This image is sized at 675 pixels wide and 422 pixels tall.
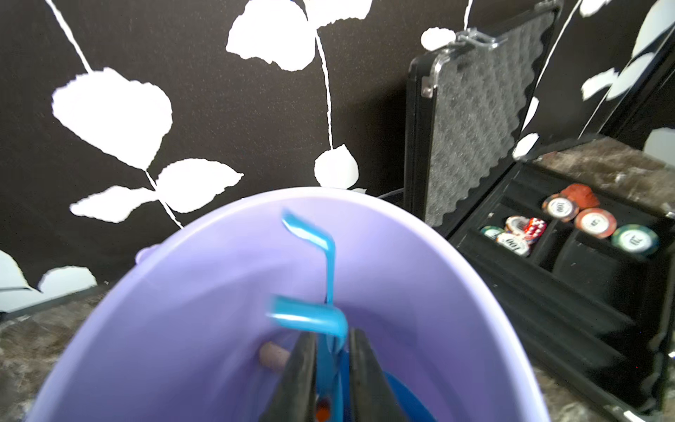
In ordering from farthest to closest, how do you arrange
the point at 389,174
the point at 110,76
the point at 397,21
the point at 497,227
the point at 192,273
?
the point at 389,174 → the point at 497,227 → the point at 397,21 → the point at 110,76 → the point at 192,273

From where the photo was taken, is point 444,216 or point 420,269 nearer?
point 420,269

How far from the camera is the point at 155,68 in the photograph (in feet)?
0.759

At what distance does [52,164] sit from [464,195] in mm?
503

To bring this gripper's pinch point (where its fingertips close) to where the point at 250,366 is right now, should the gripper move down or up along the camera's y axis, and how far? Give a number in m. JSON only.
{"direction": "down", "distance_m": 0.101}

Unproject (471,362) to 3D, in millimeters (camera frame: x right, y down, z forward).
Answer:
(69, 72, 116)

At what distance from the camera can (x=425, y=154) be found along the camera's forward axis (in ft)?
0.719

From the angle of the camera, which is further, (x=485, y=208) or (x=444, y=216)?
(x=485, y=208)

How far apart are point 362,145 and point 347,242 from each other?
0.716 feet

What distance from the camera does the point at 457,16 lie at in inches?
11.69

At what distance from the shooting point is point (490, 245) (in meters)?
0.319

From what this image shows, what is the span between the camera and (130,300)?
0.133m

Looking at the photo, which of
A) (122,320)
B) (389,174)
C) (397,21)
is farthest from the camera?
(389,174)

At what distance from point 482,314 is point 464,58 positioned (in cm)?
20.1

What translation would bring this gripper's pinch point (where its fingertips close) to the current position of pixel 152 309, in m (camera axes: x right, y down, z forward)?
(-0.108, 0.009, 0.048)

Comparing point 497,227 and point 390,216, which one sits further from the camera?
point 497,227

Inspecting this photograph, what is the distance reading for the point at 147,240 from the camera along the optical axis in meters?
0.345

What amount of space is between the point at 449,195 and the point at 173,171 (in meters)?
0.356

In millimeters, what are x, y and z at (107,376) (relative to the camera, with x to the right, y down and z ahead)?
(-113, 81, 119)

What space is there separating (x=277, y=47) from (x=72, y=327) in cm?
41.0

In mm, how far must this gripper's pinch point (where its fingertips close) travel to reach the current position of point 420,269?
77

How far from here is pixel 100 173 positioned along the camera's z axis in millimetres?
271

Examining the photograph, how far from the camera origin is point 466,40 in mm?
188

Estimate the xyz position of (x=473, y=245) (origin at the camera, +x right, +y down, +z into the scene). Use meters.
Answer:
(0.195, 0.053, 0.325)

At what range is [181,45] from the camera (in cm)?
22.8

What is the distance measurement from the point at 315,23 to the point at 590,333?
0.415 m

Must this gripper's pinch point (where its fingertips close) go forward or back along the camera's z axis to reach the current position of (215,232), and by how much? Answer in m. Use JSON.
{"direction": "forward", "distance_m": 0.071}
